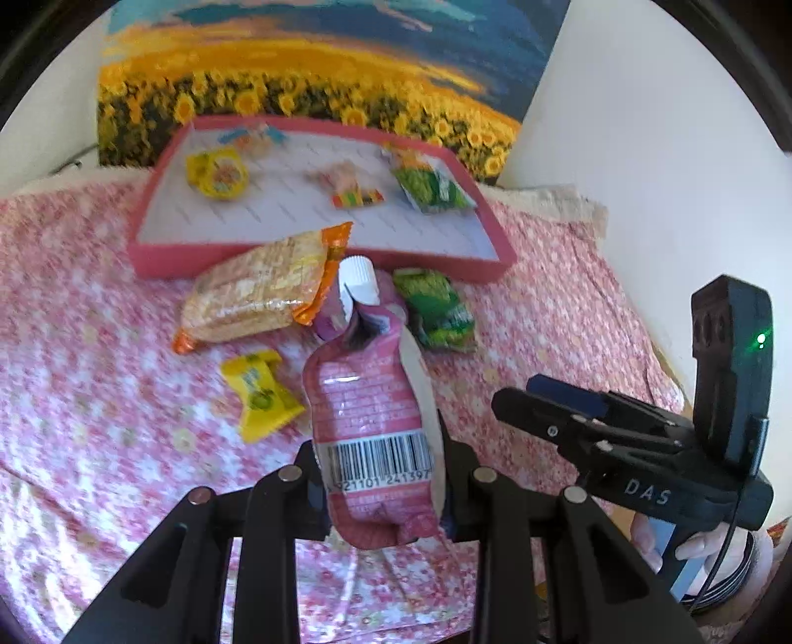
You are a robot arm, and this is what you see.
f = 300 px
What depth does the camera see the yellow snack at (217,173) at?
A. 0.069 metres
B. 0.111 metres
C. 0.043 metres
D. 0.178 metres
D
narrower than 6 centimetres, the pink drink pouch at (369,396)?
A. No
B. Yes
B
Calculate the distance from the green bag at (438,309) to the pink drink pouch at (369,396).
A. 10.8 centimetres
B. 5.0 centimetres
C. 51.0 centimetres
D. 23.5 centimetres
A
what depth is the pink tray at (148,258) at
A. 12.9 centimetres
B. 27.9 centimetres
A
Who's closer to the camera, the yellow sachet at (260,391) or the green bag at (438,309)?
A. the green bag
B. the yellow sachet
B
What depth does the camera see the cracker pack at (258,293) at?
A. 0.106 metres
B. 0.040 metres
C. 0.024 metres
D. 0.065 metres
A
